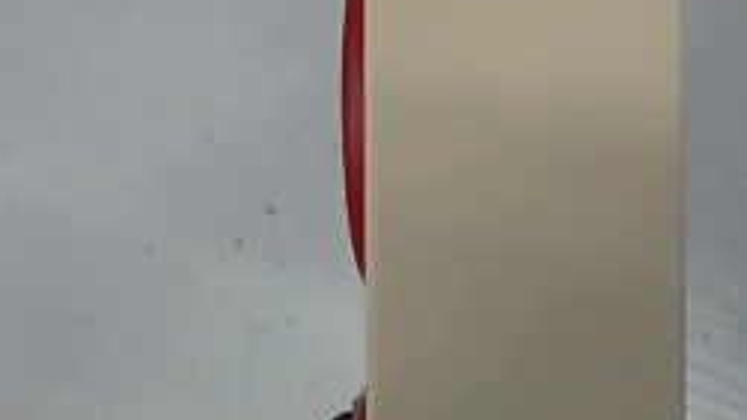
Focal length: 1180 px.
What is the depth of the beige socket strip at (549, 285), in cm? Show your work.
True size ≈ 2.7 cm
Edges: (371, 286), (683, 285)
Apparent size = sqrt((683 - 371)^2 + (286 - 285)^2) = 312 px
Distance = focal length * true size / apparent size = 1180 * 2.7 / 312 = 10.2 cm
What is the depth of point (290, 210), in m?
0.332
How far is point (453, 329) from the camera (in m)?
0.101
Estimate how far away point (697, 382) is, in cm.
26.8
